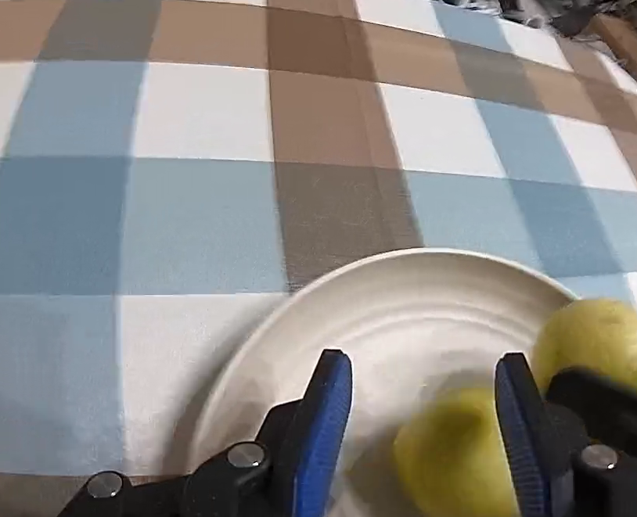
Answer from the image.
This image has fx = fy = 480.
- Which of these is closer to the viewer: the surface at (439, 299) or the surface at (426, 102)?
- The surface at (439, 299).
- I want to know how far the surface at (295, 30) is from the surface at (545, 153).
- 172mm.
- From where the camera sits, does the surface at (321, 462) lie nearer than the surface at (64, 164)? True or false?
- True.
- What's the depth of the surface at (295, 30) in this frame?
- 264mm.
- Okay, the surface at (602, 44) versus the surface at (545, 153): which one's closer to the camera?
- The surface at (545, 153).
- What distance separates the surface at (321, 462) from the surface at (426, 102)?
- 224mm.
